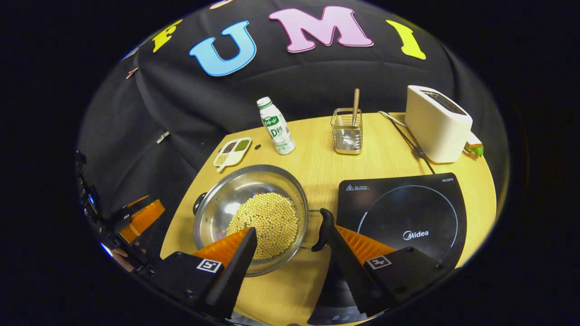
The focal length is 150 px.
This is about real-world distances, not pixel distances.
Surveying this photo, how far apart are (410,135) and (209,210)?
616 millimetres

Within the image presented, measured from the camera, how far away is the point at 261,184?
0.335 meters

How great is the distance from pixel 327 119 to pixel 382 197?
426mm

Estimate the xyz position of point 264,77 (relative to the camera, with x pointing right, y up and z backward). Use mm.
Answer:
(-119, 458, -535)

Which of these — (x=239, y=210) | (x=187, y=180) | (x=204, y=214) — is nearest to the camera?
(x=204, y=214)

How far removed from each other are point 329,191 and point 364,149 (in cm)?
17.8

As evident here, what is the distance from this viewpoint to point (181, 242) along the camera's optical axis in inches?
12.62

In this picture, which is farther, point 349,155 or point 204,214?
point 349,155

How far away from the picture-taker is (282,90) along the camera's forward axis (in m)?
0.585

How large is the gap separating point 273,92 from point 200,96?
364 mm

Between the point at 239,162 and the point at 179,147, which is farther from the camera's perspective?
the point at 179,147

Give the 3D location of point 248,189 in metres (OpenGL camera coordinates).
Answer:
(-0.102, -0.063, -0.338)

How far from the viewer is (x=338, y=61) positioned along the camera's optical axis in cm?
42.6

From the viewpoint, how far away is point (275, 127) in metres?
0.388

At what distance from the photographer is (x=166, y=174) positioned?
0.736 m

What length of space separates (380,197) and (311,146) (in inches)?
11.57

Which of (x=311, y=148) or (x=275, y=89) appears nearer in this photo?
(x=311, y=148)

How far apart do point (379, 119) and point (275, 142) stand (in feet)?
1.296

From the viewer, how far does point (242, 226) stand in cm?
29.2

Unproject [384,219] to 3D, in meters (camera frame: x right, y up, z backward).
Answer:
(0.152, -0.098, -0.187)

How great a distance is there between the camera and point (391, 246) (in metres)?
0.149

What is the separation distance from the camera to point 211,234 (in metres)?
0.261

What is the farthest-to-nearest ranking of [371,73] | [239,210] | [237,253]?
[371,73] → [239,210] → [237,253]
